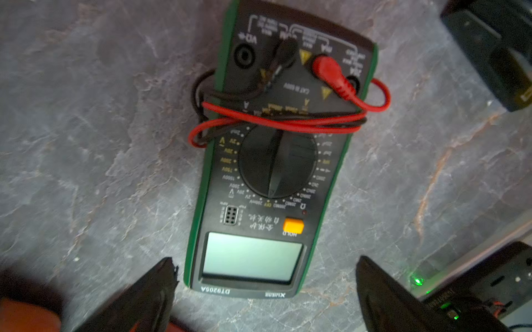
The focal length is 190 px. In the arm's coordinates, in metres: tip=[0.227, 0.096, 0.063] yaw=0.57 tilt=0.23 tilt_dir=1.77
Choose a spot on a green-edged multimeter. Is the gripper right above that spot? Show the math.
Green-edged multimeter: at (267, 172)
Where the gripper would land: (260, 237)
Error right in the image ~ 0.004 m
Error up in the image ~ 0.041 m
Image right, in the arm's axes = (cos(yaw), sin(yaw)) = (cos(0.57), sin(0.57)) = (0.842, 0.540)
Image up, in the arm's axes = (-sin(yaw), cos(yaw)) = (-0.540, 0.842)
Move = error right * image right + error up * image up = 0.004 * (0.842, 0.540) + 0.041 * (-0.540, 0.842) = (-0.019, 0.037) m
Target = tip + move = (0.227, 0.096) + (-0.019, 0.037) = (0.208, 0.133) m
Length of the move = sqrt((-0.019)**2 + 0.037**2) = 0.042 m
Lined up (within 0.02 m)? 0.042 >= 0.02, so no
